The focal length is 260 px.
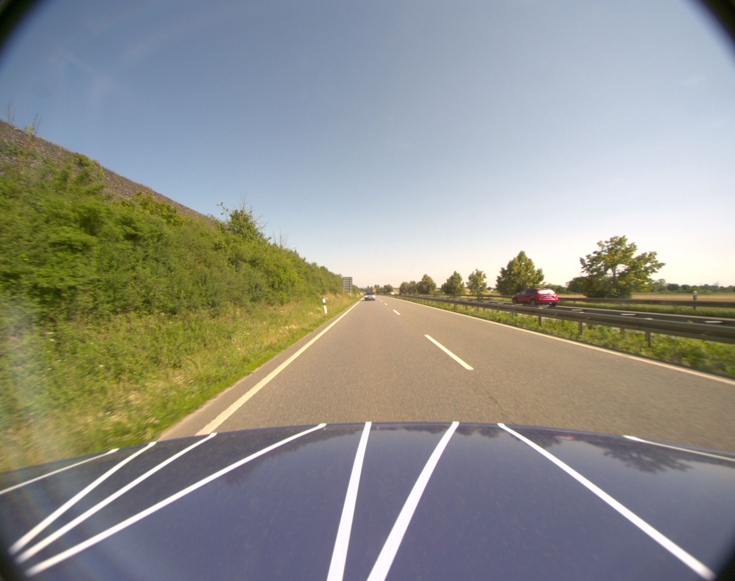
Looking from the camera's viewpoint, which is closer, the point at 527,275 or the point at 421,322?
the point at 421,322

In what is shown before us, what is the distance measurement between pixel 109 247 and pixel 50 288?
8.63ft

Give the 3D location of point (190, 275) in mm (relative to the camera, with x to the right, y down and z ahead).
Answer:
(-7487, -754, 10855)

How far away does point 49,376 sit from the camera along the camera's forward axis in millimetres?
4427

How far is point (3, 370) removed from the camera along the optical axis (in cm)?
435

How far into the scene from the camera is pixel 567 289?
63.2 feet

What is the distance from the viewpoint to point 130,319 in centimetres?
746

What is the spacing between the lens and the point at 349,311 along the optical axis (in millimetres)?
21377

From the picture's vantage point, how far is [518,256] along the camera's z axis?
38287 mm

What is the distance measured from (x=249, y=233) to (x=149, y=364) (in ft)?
52.6

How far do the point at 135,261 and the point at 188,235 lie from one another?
4057 mm

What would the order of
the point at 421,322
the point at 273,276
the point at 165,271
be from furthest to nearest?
the point at 273,276 > the point at 421,322 > the point at 165,271

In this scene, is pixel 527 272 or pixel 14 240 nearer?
pixel 14 240

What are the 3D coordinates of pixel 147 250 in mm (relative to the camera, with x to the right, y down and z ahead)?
(-7214, -1391, 8420)

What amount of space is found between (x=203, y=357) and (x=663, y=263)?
106 feet

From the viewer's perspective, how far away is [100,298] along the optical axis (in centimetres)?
628

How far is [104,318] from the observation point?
21.1ft

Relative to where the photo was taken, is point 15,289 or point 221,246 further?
point 221,246

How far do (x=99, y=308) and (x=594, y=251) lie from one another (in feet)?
109

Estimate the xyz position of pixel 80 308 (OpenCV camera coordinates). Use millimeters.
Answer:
(-6272, 322, 5608)

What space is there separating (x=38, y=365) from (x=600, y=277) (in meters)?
32.4

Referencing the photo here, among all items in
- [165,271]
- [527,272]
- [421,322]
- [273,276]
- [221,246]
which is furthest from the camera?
[527,272]

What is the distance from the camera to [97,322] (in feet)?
20.6
